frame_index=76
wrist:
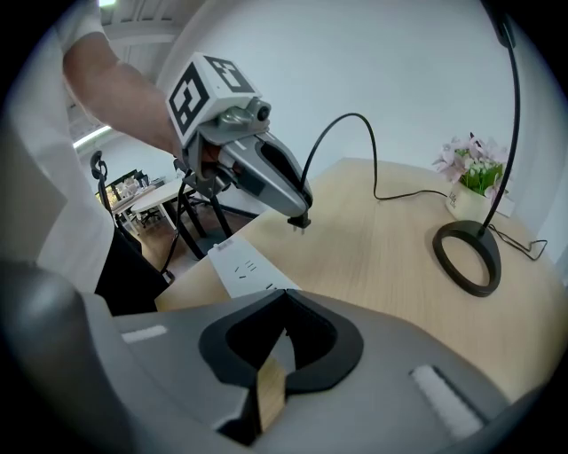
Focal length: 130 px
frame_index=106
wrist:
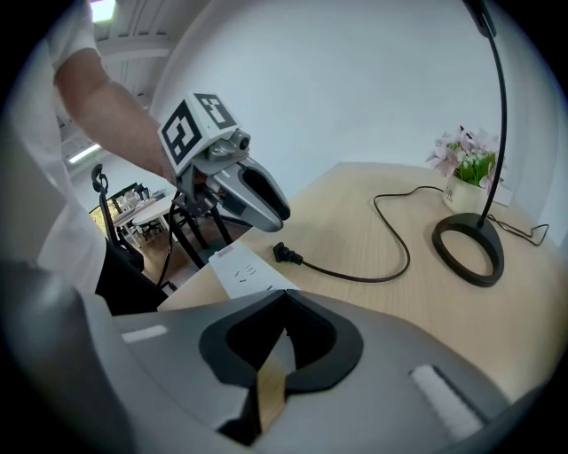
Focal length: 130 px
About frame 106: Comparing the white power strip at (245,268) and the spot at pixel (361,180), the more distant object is the spot at pixel (361,180).
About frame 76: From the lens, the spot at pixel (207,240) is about 1530 millimetres away.
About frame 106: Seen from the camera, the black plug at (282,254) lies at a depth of 187 millimetres.
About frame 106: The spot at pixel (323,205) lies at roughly 321 millimetres from the camera.
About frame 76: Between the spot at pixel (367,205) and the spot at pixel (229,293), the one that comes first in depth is the spot at pixel (229,293).
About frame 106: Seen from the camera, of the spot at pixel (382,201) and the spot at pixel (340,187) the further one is the spot at pixel (340,187).
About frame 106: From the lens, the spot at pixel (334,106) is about 575 millimetres away.
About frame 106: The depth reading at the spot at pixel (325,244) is 208 millimetres.
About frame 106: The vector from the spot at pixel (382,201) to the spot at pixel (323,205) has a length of 147 millimetres.
